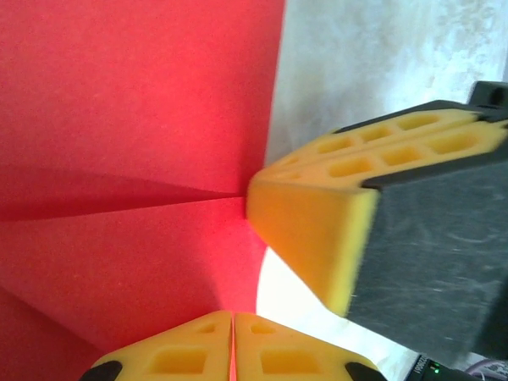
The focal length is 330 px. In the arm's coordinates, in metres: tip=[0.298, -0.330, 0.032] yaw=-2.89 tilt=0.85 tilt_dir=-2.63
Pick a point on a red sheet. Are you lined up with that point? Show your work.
Red sheet: pixel (117, 114)
Spot straight below the gripper: (198, 307)
Error right in the picture ≈ -0.022 m
Error up in the picture ≈ 0.058 m
Picture right, in the arm's axes = (cos(yaw), sin(yaw)) = (cos(-2.89), sin(-2.89)) = (-0.969, -0.249)
Picture up, in the arm's axes = (-sin(yaw), cos(yaw)) = (0.249, -0.969)
Move = error right × picture right + error up × picture up = -0.022 × (-0.969, -0.249) + 0.058 × (0.249, -0.969) = (0.036, -0.051) m
New position = tip + move = (0.298, -0.330) + (0.036, -0.051) = (0.334, -0.381) m
Distance to move = √(0.036² + (-0.051)²) = 0.062 m
Lined up (within 0.02 m)? 0.062 ≥ 0.02, so no
